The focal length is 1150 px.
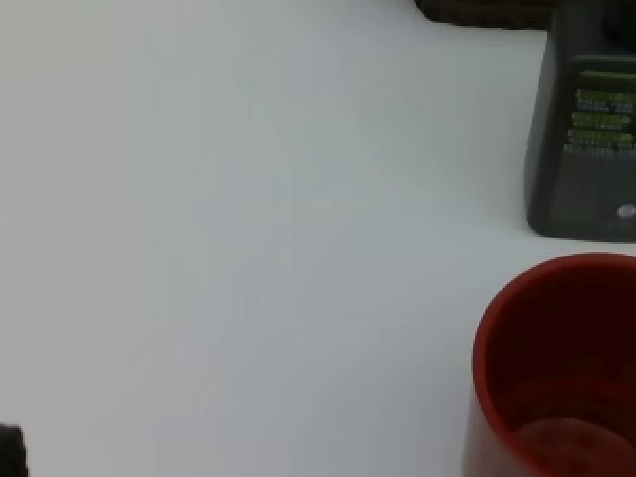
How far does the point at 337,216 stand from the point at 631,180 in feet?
0.39

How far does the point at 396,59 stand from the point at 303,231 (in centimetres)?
11.0

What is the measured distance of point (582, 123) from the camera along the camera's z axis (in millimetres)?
416

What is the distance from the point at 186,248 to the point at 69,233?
0.161 feet

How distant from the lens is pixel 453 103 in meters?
0.52

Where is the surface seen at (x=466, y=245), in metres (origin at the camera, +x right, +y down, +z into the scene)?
(0.061, 0.003, 0.470)

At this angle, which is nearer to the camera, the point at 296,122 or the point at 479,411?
the point at 479,411

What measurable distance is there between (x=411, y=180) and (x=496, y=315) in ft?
0.50

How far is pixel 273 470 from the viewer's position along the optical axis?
1.354 ft

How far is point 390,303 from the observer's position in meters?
0.45

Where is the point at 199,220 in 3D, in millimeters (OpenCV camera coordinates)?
(-49, -8, 479)

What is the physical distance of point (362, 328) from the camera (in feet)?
1.47

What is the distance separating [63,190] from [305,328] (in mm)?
124

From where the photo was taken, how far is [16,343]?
445mm

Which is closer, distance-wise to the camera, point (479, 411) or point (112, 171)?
point (479, 411)

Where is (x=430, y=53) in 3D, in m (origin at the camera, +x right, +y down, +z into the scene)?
(0.053, -0.087, 0.538)

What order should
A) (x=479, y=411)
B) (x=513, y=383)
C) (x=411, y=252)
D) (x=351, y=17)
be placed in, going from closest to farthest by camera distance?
(x=479, y=411) < (x=513, y=383) < (x=411, y=252) < (x=351, y=17)

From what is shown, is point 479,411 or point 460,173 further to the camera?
point 460,173

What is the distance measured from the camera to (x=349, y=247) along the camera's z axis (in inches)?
18.51

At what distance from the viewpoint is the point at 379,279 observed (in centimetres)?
46.0

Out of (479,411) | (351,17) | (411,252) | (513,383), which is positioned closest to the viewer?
(479,411)

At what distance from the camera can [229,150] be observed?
502mm

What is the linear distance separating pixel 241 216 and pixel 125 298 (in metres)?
0.06
